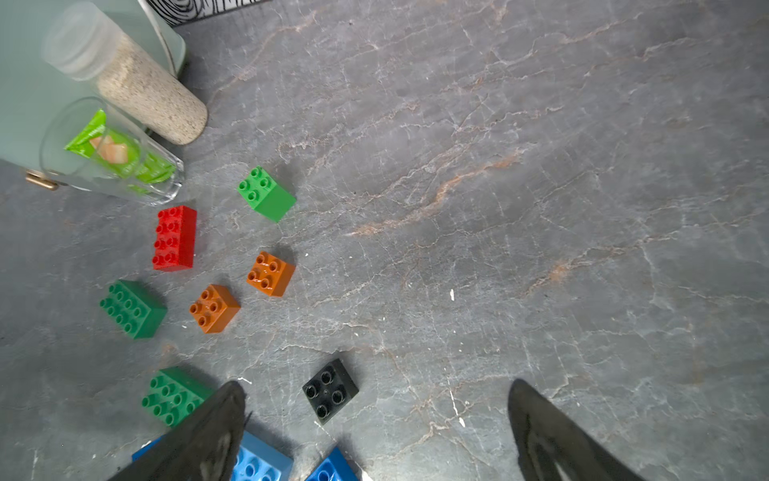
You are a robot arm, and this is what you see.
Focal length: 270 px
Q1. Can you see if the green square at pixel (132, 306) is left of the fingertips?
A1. yes

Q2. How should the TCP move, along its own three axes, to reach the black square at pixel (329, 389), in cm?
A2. 3.9 centimetres to the left, 10.9 centimetres down and 8.0 centimetres forward

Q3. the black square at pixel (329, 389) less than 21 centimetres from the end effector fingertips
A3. yes

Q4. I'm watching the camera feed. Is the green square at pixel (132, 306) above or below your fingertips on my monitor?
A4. above

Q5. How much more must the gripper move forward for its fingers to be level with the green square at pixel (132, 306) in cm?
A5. 15.5 centimetres

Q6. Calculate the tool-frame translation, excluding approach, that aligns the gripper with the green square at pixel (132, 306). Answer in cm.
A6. 25.4 centimetres to the left and 9.4 centimetres down

